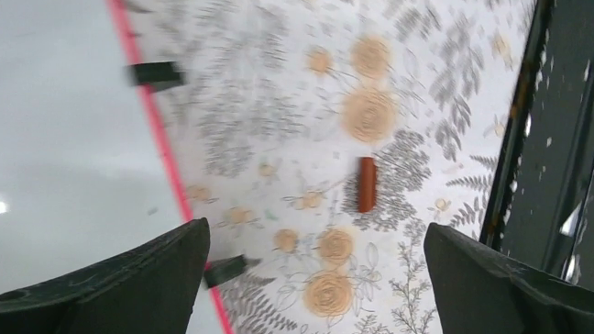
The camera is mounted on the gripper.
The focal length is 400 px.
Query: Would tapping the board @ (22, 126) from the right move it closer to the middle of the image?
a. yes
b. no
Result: b. no
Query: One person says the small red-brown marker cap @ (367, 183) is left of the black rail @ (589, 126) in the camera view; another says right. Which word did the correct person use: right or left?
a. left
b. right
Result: a. left
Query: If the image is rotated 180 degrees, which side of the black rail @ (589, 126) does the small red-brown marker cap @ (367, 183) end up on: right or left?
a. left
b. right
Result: b. right
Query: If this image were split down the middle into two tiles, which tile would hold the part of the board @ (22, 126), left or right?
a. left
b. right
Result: a. left
